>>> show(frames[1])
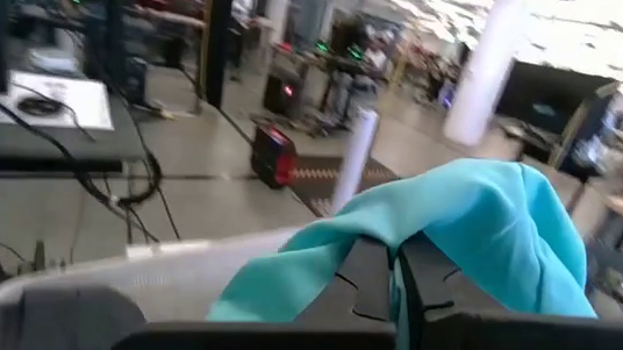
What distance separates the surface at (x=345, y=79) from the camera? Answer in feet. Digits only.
14.8

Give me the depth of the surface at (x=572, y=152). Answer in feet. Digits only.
8.7

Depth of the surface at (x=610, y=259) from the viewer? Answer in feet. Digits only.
7.6

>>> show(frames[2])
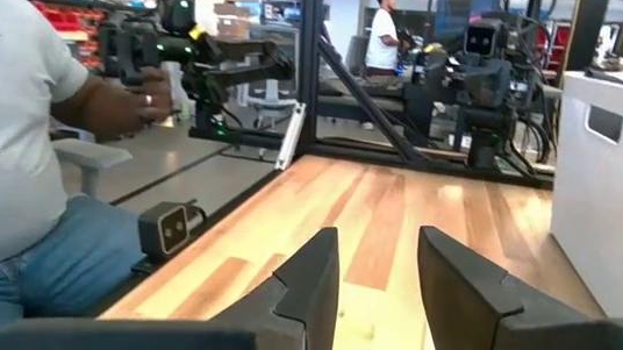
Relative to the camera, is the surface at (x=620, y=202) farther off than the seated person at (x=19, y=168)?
no

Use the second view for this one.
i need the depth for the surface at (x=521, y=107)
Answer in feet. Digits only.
1.7

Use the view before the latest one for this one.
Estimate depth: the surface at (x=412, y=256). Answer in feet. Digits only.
0.3

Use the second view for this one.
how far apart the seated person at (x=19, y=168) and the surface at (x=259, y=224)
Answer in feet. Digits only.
1.7

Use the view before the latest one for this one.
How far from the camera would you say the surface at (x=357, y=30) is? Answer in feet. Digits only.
14.5

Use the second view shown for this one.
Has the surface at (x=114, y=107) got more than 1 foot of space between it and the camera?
yes

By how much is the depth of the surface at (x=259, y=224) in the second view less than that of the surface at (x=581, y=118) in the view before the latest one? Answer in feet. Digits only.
6.7

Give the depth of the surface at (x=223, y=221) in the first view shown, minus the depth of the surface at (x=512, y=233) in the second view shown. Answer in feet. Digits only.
6.8

